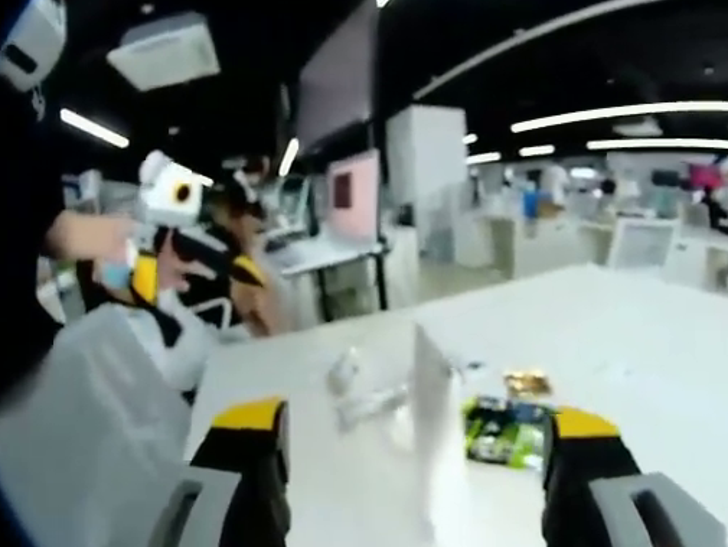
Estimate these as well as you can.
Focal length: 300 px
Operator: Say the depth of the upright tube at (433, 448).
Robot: 5.8 in
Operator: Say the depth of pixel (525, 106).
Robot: 154.9 in
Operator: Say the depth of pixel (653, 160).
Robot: 110.3 in
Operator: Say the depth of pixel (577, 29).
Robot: 69.1 in
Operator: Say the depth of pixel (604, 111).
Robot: 123.1 in
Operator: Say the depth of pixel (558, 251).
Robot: 88.1 in
